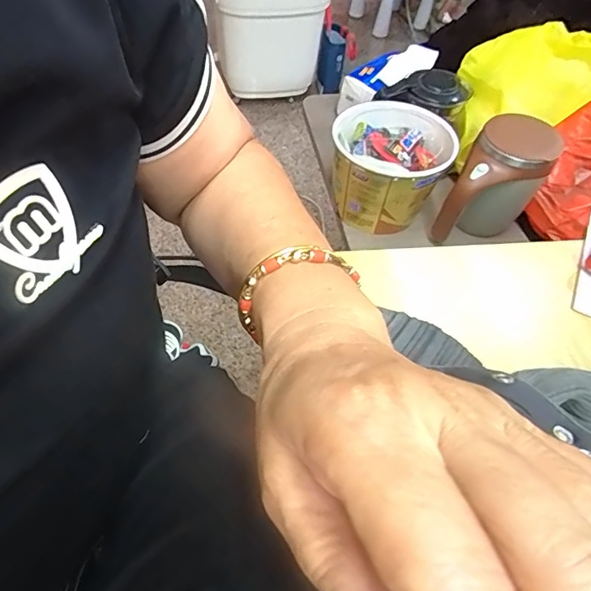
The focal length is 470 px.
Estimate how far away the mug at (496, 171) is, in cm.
58.1
